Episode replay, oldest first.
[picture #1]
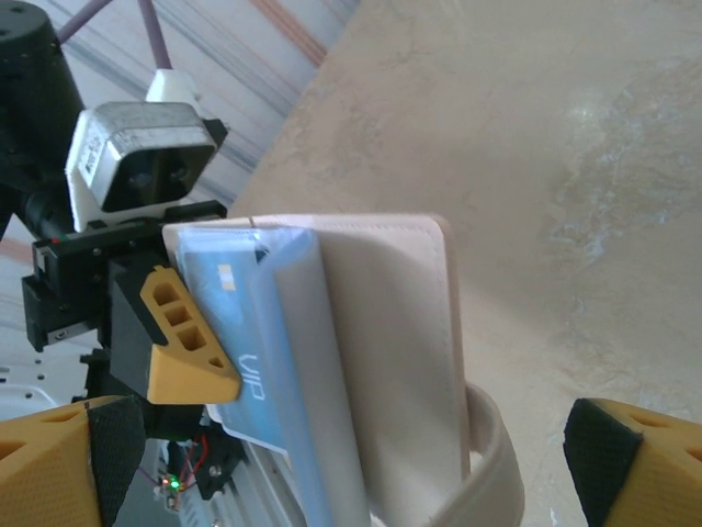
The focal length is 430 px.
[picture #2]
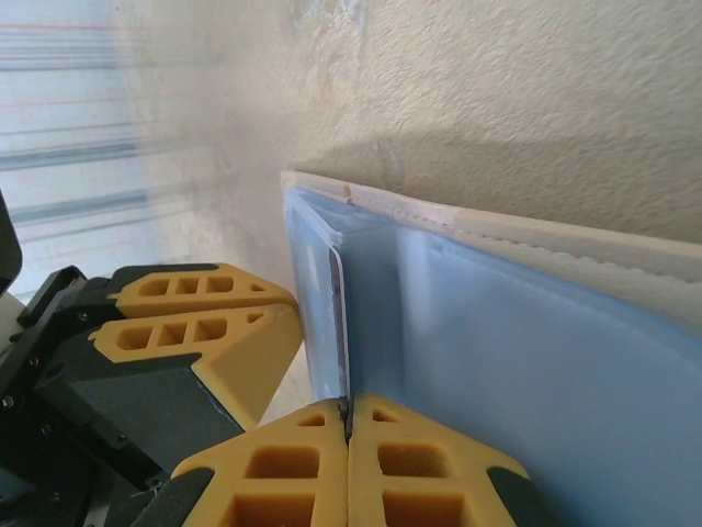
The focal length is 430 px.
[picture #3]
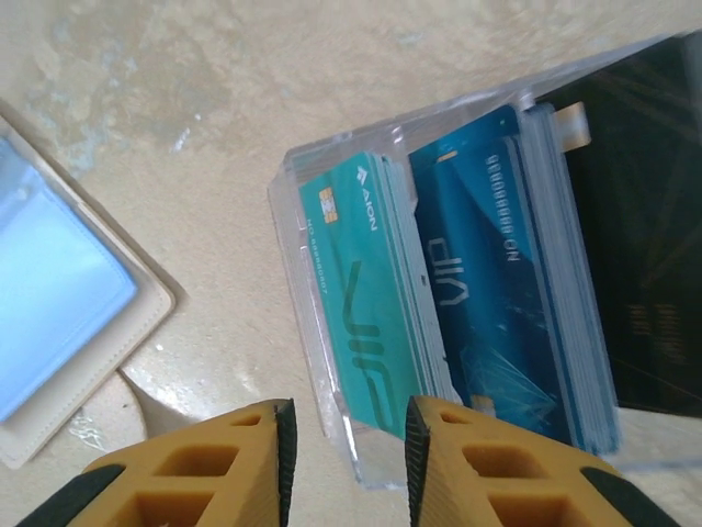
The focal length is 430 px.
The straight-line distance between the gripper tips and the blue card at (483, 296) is 0.050 m.
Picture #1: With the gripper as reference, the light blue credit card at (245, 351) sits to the left.
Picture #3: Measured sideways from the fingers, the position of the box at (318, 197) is 0.011 m to the left.
